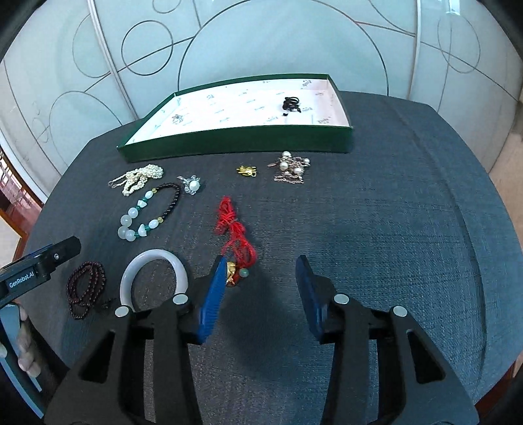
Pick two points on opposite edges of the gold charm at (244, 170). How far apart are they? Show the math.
Physical span ≈ 2.2 cm
Edge pixels: (236, 169), (256, 172)
Span in pixels = √((256 - 236)² + (172 - 169)²) = 20 px
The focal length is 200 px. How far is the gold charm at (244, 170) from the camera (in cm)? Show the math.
Distance from the camera = focal length · physical span / span in pixels = 200 · 2.2 / 20 = 22.0 cm
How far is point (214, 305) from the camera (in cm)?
8.2
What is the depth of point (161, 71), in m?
0.343
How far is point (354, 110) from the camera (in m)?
0.271
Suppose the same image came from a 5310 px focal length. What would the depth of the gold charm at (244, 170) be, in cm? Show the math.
Distance from the camera = focal length · physical span / span in pixels = 5310 · 2.2 / 20 = 584.1 cm
